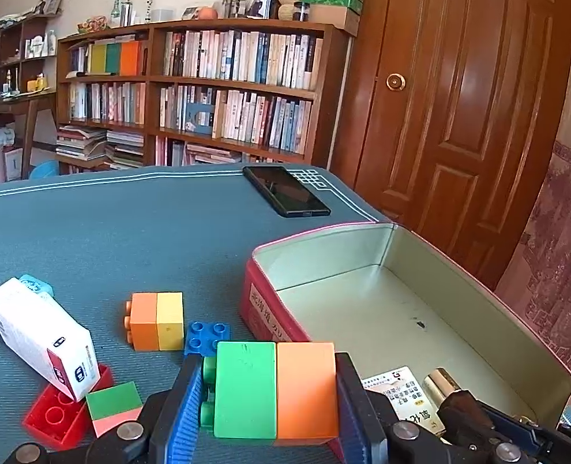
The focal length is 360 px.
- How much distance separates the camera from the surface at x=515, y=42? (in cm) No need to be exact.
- 97 cm
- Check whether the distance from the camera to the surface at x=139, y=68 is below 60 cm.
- no
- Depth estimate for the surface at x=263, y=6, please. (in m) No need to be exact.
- 1.22 m
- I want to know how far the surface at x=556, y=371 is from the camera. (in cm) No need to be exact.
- 21 cm
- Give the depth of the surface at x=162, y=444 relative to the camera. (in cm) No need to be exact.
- 7 cm
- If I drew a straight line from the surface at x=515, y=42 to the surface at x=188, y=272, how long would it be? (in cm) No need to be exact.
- 138 cm
